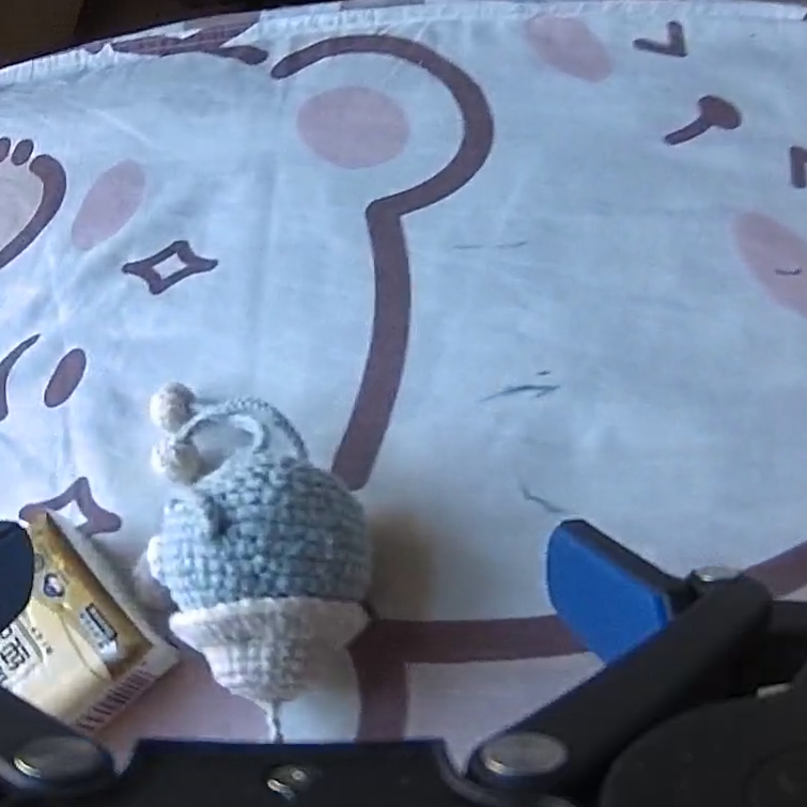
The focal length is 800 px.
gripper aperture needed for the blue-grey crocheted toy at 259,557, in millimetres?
48 millimetres
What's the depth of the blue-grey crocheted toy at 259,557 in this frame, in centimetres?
17.2 centimetres
